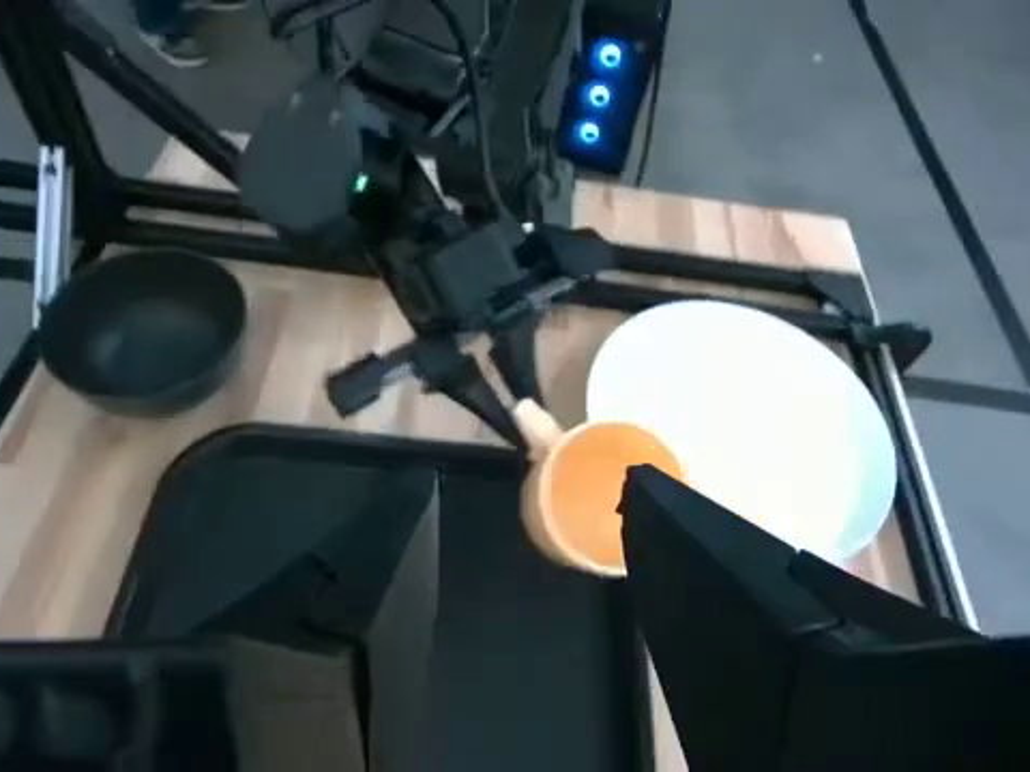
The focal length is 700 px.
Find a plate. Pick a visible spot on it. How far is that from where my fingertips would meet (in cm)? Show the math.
Where the fingertips would meet: at (547, 503), depth ≈ 10.9 cm
Plate: at (709, 374), depth ≈ 63.9 cm
Ahead = object depth − fingertip depth = 63.9 − 10.9 = 53.0 cm
Right of the fingertips ≈ 20.0 cm
Down from the fingertips ≈ -2.8 cm
Total distance = √(ahead² + right² + down²) = √(53.0² + 20.0² + (-2.8)²) = 56.7 cm
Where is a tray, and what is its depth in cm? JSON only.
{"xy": [537, 663], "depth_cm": 47.6}
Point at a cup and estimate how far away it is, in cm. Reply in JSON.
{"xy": [584, 457], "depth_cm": 39.4}
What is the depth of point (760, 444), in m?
0.601
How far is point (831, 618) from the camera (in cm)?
6.2
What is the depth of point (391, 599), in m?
0.067
